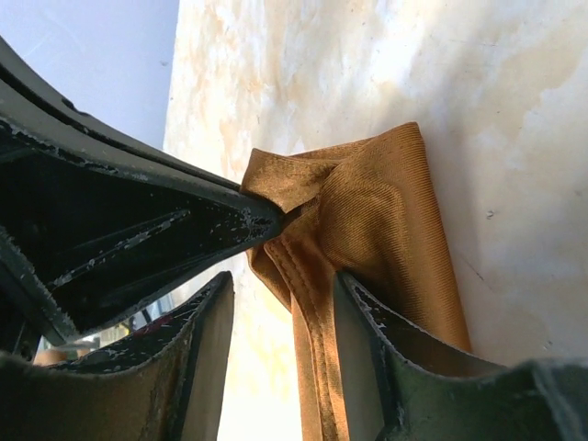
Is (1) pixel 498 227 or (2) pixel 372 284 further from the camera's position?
(2) pixel 372 284

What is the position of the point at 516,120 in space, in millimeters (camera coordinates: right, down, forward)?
(55, -24, 97)

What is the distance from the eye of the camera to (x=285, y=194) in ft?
0.49

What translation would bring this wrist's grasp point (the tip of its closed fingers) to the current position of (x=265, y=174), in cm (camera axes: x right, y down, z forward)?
(-0.7, -3.8, -0.4)

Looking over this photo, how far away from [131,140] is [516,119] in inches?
4.63

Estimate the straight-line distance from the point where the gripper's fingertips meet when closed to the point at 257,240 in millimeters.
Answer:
17

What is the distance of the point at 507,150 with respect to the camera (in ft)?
0.33

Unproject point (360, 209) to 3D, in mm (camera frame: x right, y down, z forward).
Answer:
(22, -3, 132)

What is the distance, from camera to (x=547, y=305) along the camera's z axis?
9.2 cm

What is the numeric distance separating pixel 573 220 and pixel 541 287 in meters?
0.02

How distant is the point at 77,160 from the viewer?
0.11 metres

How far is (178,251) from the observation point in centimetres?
14.0

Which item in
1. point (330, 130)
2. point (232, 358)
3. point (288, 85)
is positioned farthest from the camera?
point (232, 358)

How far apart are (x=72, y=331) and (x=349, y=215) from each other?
3.82 inches

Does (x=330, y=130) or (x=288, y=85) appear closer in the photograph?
(x=330, y=130)

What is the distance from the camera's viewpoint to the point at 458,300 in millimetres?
112

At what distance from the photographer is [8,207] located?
106mm

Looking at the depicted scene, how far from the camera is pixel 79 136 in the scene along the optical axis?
115 mm

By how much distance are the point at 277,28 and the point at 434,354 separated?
18.8 cm

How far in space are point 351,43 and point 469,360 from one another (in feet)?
0.41

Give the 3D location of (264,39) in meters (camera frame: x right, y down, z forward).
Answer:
(-0.017, -0.103, 0.225)

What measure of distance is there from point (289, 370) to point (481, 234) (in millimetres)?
142

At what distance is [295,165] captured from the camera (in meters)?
0.14

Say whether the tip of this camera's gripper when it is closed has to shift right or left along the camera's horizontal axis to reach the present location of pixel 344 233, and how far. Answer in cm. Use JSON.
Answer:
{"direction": "right", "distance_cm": 2.2}

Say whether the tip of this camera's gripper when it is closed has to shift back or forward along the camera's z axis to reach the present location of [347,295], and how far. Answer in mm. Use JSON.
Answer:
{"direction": "back", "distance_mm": 33}

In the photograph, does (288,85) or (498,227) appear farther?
(288,85)

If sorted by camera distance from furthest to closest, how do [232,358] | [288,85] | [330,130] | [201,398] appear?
1. [232,358]
2. [288,85]
3. [330,130]
4. [201,398]
